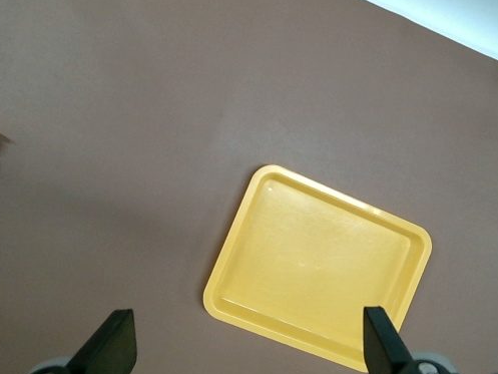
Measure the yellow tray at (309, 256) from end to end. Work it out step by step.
Actual size ≈ 33.0 cm
Edges: (229, 234), (407, 309)
Size in the image = √((407 − 229)² + (309 − 234)²) = 193 px
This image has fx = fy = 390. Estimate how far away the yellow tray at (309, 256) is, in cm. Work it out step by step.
Depth = focal length × actual size ÷ size in the image = 390 × 33.0 ÷ 193 = 66.7 cm
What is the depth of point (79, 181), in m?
0.610
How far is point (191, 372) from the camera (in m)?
0.638
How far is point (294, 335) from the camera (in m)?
0.641
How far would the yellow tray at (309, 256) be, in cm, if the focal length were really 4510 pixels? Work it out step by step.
Depth = focal length × actual size ÷ size in the image = 4510 × 33.0 ÷ 193 = 771.1 cm
